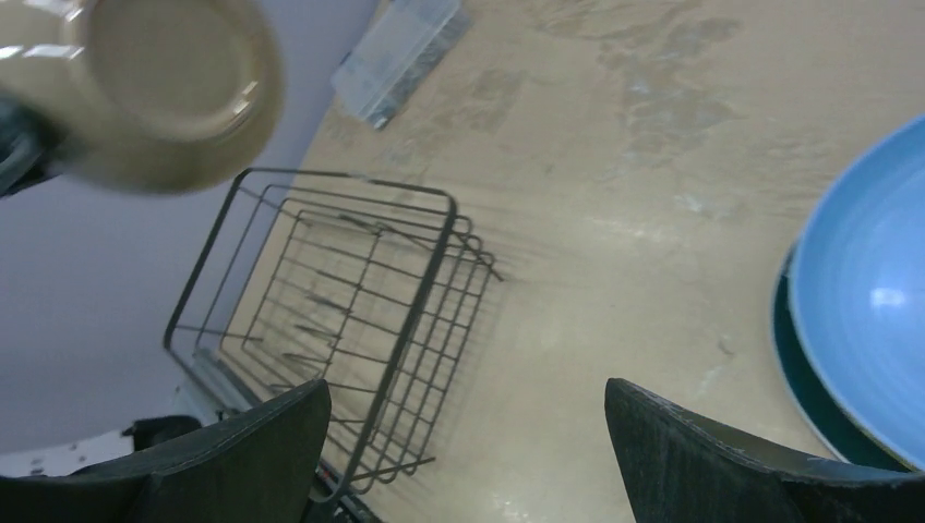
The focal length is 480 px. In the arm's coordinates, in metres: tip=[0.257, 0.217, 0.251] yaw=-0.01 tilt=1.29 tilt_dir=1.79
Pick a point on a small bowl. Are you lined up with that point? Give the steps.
Small bowl: pixel (148, 75)
Where the gripper would land if lowered vertically: (680, 448)
Error right in the image ≈ -0.072 m
Error up in the image ≈ 0.105 m
Image right, in the arm's axes = (cos(yaw), sin(yaw)) = (cos(-0.01), sin(-0.01)) = (1.000, -0.010)
Image up, in the arm's axes = (-sin(yaw), cos(yaw)) = (0.010, 1.000)
Move = error right × image right + error up × image up = -0.072 × (1.000, -0.010) + 0.105 × (0.010, 1.000) = (-0.071, 0.106) m
New position = tip + move = (0.257, 0.217) + (-0.071, 0.106) = (0.186, 0.323) m
Length of the move = √((-0.071)² + 0.106²) = 0.128 m
Lined up (within 0.02 m)? 0.128 ≥ 0.02, so no
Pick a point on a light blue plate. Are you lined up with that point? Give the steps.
Light blue plate: pixel (859, 258)
Where the gripper would land if lowered vertically: (680, 448)
Error right in the image ≈ 0.124 m
Error up in the image ≈ 0.081 m
Image right, in the arm's axes = (cos(yaw), sin(yaw)) = (cos(-0.01), sin(-0.01)) = (1.000, -0.010)
Image up, in the arm's axes = (-sin(yaw), cos(yaw)) = (0.010, 1.000)
Move = error right × image right + error up × image up = 0.124 × (1.000, -0.010) + 0.081 × (0.010, 1.000) = (0.125, 0.080) m
New position = tip + move = (0.257, 0.217) + (0.125, 0.080) = (0.382, 0.297) m
Length of the move = √(0.125² + 0.080²) = 0.148 m
Lined up (within 0.02 m)? 0.148 ≥ 0.02, so no
